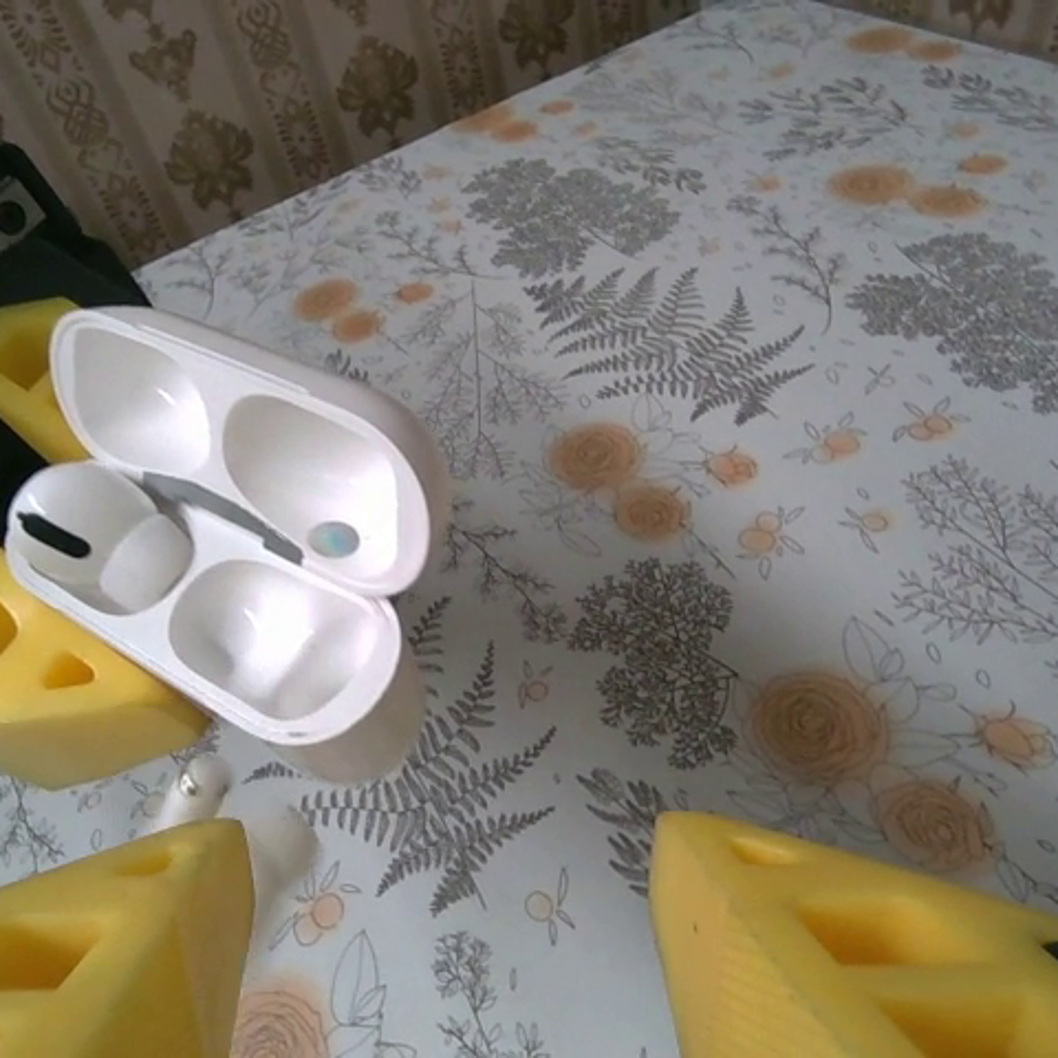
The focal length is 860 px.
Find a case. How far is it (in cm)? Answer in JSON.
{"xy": [254, 497], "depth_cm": 10.2}
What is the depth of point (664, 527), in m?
0.34
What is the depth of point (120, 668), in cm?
11.1
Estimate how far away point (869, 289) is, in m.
0.40
